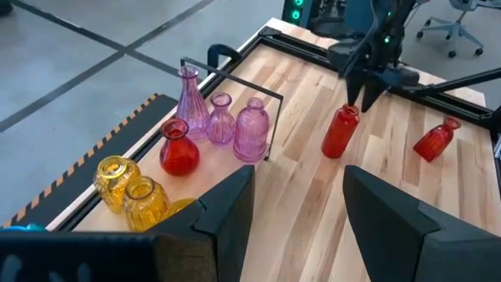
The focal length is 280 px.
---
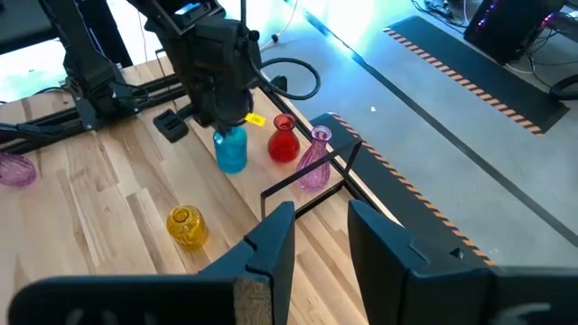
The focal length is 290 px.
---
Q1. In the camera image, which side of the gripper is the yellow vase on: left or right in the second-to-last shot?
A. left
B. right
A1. A

